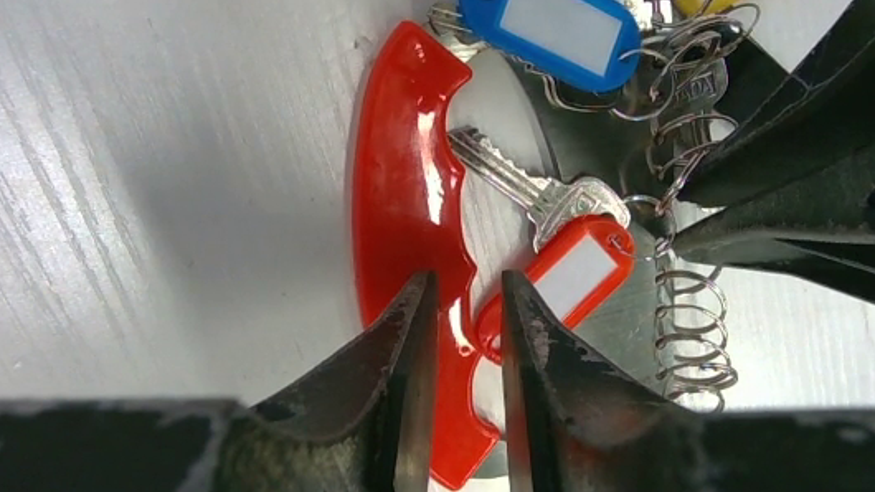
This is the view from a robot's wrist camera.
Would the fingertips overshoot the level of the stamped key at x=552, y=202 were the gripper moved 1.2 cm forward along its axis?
no

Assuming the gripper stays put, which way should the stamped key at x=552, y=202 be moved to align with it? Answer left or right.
left

